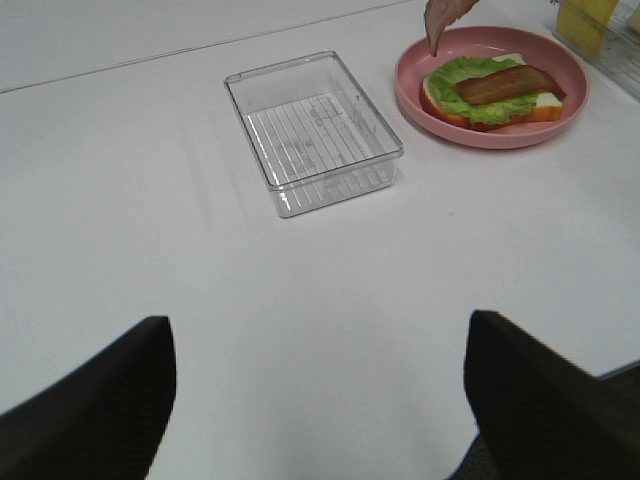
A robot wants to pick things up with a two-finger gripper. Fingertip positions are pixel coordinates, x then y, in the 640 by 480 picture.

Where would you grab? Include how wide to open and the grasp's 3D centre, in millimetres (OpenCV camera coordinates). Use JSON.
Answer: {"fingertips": [[340, 122], [389, 116]], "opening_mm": 53, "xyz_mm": [51, -107, 533]}

